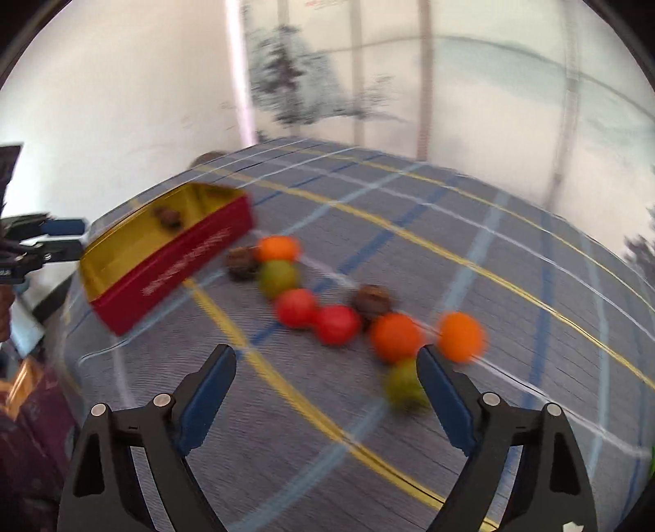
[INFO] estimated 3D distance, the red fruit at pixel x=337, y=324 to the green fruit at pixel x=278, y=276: 6.5 cm
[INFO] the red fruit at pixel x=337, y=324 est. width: 3.4 cm
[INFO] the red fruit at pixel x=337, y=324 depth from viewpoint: 17.4 cm
